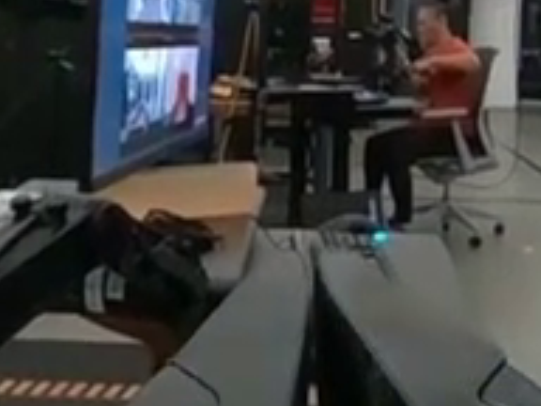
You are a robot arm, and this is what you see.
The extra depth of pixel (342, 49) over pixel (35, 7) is 3.2 m.
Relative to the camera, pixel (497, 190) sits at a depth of 5.6 m.
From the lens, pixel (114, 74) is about 1.2 m away.
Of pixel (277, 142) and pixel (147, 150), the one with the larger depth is pixel (277, 142).
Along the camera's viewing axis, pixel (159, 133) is 1.5 m out.
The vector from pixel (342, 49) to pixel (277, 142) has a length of 0.6 m.
